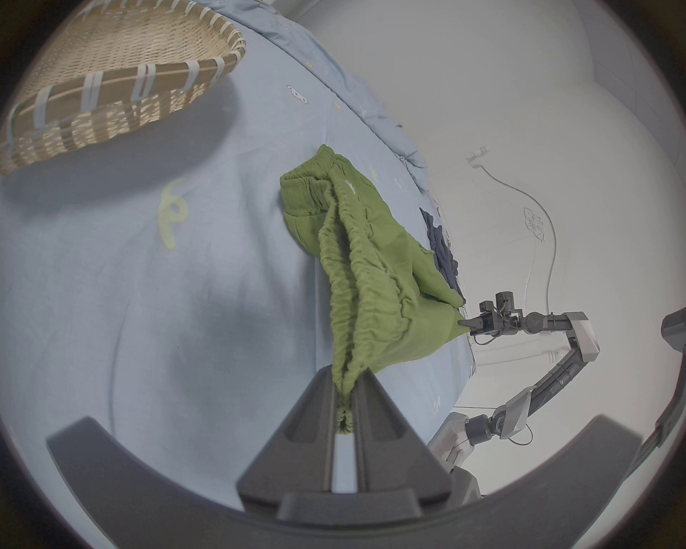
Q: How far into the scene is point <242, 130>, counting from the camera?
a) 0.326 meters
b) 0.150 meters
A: b
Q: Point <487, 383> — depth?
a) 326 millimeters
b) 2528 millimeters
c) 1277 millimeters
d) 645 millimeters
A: d
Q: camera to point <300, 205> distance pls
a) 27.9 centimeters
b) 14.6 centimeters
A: b
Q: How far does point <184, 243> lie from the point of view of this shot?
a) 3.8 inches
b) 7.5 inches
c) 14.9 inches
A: a
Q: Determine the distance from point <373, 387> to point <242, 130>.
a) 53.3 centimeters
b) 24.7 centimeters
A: b
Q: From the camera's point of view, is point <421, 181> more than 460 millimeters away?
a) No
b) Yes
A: b
